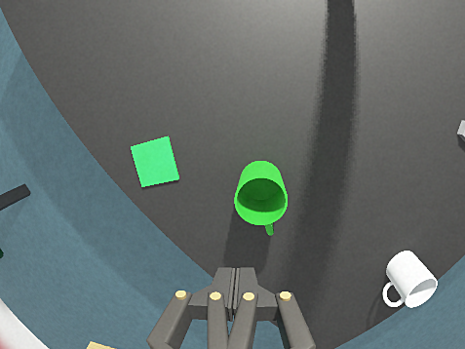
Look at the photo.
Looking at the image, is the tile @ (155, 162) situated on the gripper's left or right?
Left, as far as I can tell.
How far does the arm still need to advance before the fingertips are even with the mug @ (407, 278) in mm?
About 204 mm, forward only.
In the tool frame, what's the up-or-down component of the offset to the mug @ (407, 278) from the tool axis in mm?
214 mm down relative to the gripper axis.
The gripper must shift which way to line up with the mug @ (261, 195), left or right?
Right for the mug @ (261, 195).
